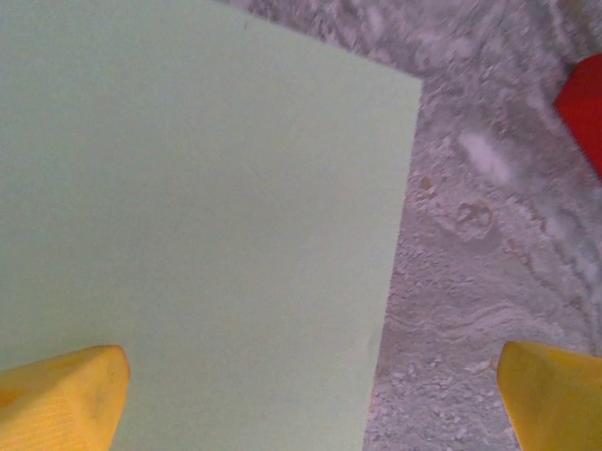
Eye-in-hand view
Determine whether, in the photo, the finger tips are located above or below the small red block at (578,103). The finger tips appear below the small red block at (578,103) in the photo.
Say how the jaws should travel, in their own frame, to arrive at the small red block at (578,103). 4.6 inches right, 2.0 inches up and 3.9 inches forward to reach the small red block at (578,103).
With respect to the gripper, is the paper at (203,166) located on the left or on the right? The answer is left.
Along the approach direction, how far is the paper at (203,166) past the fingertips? Roughly 1.4 inches ahead of the tips.
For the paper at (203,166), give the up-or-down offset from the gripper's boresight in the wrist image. Roughly 1.6 inches up.
